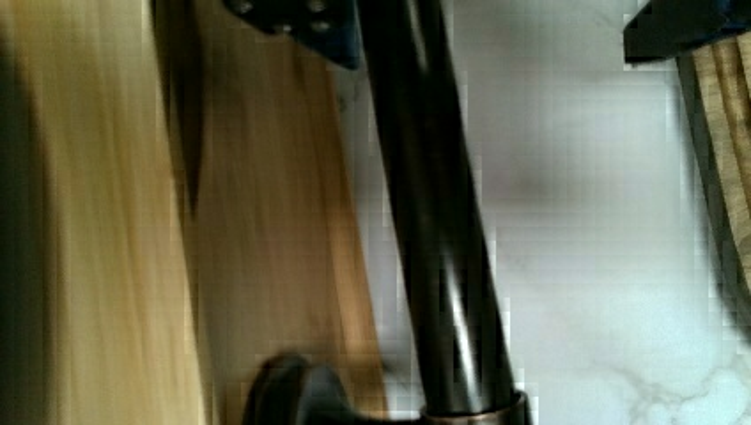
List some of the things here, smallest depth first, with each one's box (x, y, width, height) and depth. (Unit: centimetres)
- striped wooden cutting board: [0, 0, 384, 425], 10.8 cm
- wooden board: [193, 0, 191, 423], 15.1 cm
- wooden board: [678, 34, 73, 304], 18.5 cm

